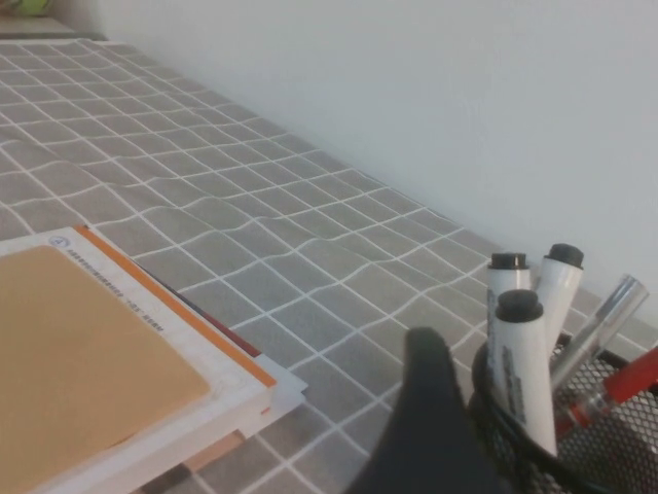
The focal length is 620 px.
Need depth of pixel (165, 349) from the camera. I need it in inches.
12.7in
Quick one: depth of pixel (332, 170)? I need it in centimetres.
66.9cm
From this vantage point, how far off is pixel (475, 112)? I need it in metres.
0.593m
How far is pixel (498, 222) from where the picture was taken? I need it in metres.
0.609m
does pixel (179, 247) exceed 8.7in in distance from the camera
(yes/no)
yes
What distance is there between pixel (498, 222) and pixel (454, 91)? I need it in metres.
0.134m
